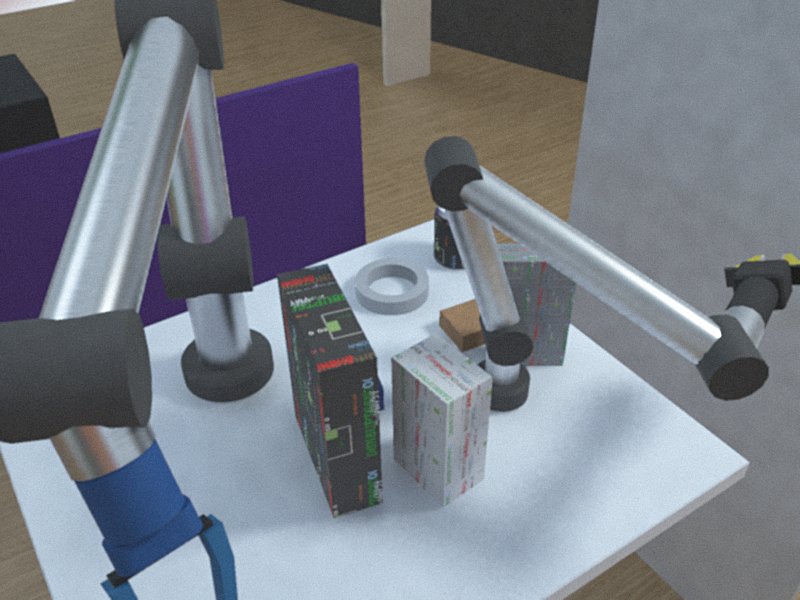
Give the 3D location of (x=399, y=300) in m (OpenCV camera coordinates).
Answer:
(-0.001, 0.001, 1.149)

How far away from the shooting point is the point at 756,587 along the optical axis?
1.50 metres

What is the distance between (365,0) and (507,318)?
3.84 meters

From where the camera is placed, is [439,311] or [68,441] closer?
[68,441]

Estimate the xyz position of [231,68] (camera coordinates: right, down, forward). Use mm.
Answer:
(-835, -1147, 3986)

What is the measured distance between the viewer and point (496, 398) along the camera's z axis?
99.0cm

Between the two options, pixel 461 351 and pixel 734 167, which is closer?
pixel 461 351

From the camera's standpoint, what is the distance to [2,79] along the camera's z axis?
83.75 inches

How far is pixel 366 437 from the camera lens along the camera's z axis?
0.82 meters

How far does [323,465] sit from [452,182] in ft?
1.08

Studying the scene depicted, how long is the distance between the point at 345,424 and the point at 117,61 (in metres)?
3.79

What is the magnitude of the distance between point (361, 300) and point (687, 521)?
88.3cm

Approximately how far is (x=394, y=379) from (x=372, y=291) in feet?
1.05

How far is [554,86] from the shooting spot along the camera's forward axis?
3775 mm

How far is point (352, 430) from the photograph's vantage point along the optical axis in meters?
0.81

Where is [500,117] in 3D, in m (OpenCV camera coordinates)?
(0.440, -0.799, 3.524)

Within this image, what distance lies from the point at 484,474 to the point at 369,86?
123.26 inches

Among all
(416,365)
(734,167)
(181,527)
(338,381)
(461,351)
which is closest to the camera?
(181,527)

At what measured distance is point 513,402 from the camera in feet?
3.27

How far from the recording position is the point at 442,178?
0.80 metres

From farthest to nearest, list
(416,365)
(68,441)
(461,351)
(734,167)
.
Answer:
(734,167) → (461,351) → (416,365) → (68,441)

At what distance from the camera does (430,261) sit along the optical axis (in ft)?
4.15
